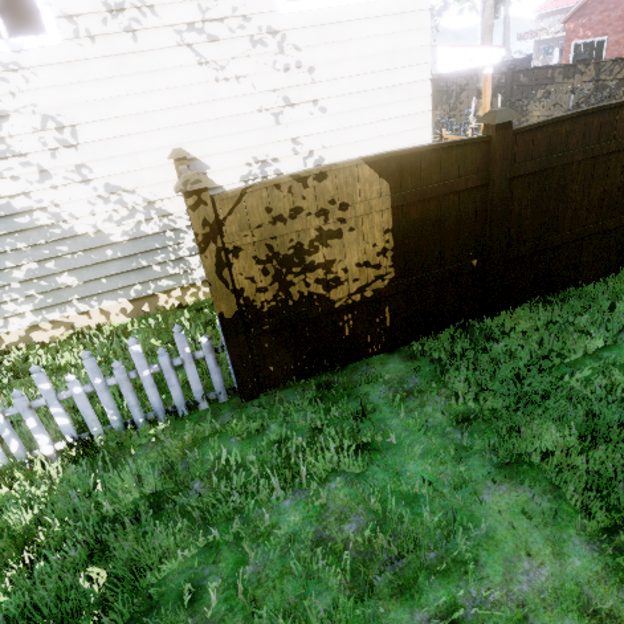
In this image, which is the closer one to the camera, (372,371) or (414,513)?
(414,513)

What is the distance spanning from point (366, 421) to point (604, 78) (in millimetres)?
14469

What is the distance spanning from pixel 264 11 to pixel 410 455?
6.20 m

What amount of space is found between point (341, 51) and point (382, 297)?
4.23 m

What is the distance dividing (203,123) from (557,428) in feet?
19.7

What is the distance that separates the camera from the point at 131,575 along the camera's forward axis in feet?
10.4

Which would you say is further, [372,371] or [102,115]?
[102,115]

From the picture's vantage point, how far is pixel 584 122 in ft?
16.1

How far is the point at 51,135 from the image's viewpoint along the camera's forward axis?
575 cm

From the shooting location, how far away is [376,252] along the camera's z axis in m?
4.72

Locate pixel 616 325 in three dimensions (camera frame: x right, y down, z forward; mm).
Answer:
(3555, 145, 5075)

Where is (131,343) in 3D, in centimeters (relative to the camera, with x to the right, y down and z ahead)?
(-185, 32, 430)

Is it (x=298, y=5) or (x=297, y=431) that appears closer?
(x=297, y=431)

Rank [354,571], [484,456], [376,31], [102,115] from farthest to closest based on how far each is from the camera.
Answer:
[376,31], [102,115], [484,456], [354,571]

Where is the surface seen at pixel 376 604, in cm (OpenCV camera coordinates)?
(40, 180, 268)

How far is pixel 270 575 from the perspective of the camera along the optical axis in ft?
10.4

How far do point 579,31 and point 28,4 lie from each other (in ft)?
82.5

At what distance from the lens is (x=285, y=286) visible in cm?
454

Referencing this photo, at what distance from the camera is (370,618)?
2.80 metres

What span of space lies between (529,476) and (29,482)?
4.71m

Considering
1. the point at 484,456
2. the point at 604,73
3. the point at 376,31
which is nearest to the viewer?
the point at 484,456

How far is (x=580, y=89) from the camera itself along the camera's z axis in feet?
45.1

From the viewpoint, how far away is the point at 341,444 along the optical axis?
4.12m
